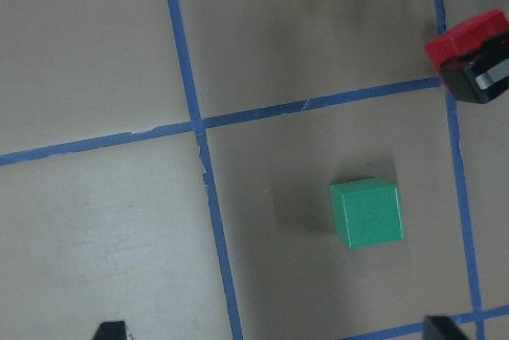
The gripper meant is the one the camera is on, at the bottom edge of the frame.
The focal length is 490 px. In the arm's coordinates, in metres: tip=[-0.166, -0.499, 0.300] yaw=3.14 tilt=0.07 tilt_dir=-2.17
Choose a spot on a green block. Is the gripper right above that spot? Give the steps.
Green block: at (367, 210)
Spot straight below the gripper: (237, 196)
Error right in the image ≈ 0.110 m
Error up in the image ≈ -0.007 m
Image right, in the arm's axes = (cos(yaw), sin(yaw)) = (cos(3.14), sin(3.14)) = (-1.000, 0.002)
Image up, in the arm's axes = (-sin(yaw), cos(yaw)) = (-0.002, -1.000)
Move = error right × image right + error up × image up = 0.110 × (-1.000, 0.002) + (-0.007) × (-0.002, -1.000) = (-0.110, 0.007) m
Goal = tip + move = (-0.166, -0.499) + (-0.110, 0.007) = (-0.276, -0.492) m
Length of the move = √((-0.110)² + 0.007²) = 0.110 m
Lined up (within 0.02 m)? 0.110 ≥ 0.02, so no
